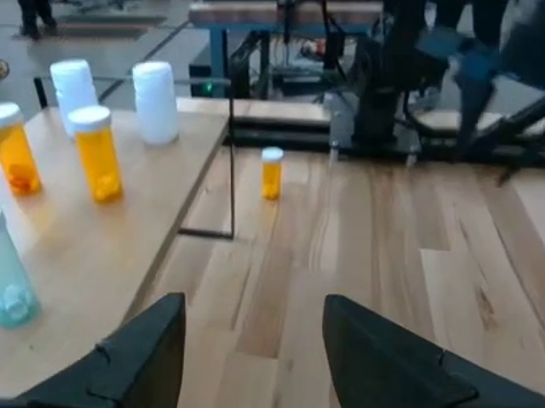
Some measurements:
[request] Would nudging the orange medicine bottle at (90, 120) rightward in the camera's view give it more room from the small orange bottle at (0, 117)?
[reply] yes
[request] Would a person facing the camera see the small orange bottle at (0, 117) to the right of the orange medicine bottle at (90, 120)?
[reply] yes
